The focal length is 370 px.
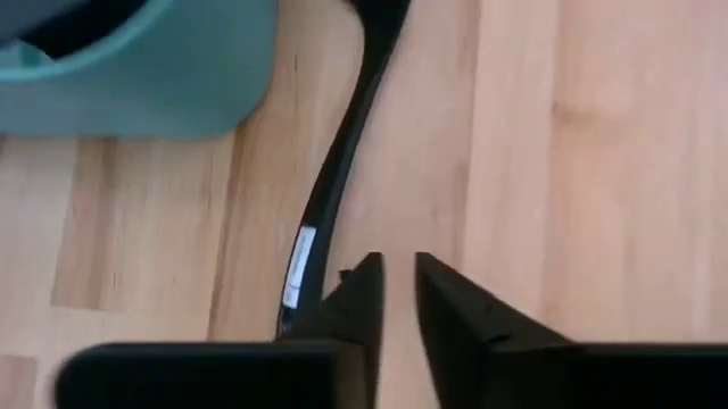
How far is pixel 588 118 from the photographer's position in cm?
21.7

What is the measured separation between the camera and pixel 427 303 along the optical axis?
8.8 centimetres

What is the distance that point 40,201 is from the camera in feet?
0.69

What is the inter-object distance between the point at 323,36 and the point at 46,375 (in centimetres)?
24.7

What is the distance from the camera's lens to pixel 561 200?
8.34 inches

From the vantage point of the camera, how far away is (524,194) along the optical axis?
212 millimetres

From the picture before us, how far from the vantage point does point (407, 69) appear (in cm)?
21.9

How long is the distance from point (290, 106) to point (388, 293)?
122 mm

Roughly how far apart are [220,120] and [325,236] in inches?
3.31

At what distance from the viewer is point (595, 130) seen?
0.22 meters

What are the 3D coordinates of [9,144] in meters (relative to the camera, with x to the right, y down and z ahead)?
(-0.209, -0.037, 0.213)

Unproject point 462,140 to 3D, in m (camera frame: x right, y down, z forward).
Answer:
(0.056, -0.040, 0.215)

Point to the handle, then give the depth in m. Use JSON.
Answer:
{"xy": [330, 193], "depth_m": 0.197}

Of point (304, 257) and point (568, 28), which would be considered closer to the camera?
point (304, 257)

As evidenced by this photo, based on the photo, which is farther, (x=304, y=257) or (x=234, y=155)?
(x=234, y=155)

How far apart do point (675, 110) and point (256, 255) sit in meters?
0.26

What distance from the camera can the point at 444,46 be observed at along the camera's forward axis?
0.723 ft
